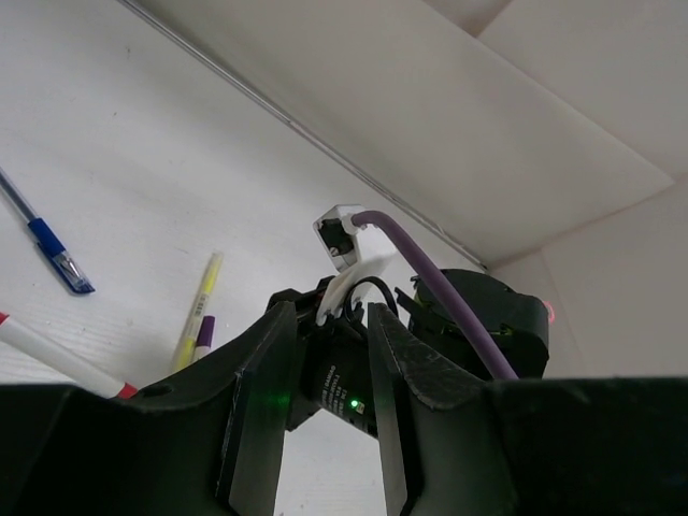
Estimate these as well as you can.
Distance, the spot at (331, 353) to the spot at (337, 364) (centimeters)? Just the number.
0.8
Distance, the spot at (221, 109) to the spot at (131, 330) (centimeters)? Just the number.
31.1
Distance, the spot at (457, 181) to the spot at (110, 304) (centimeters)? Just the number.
62.8
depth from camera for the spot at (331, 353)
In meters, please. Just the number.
0.260
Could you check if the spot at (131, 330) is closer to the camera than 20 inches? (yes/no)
Yes.
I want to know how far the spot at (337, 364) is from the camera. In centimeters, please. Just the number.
25.7
